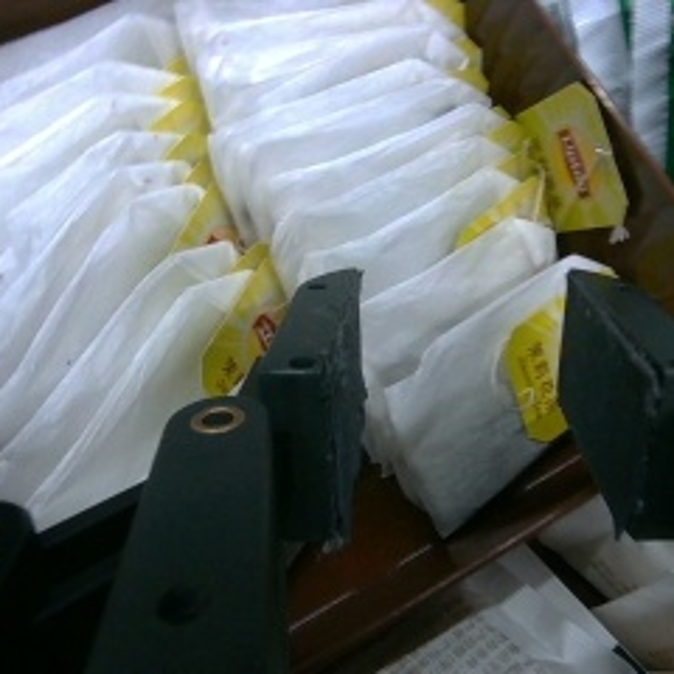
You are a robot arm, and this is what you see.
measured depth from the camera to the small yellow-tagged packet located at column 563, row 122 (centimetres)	12.3
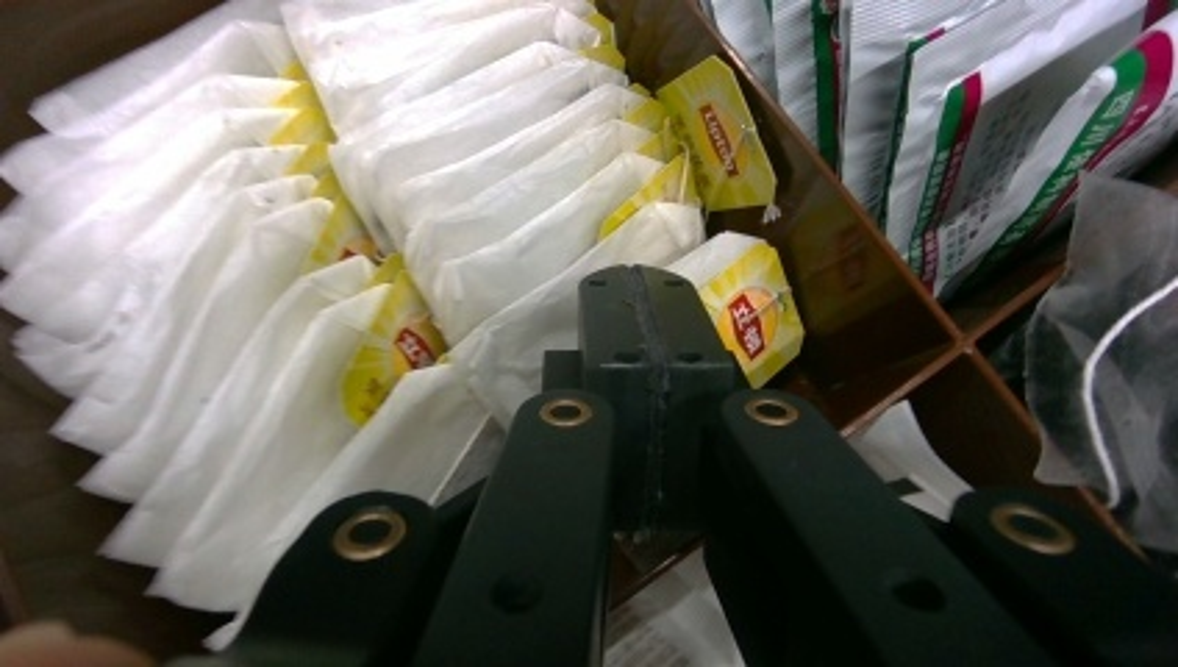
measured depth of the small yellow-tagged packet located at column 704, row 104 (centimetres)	11.5
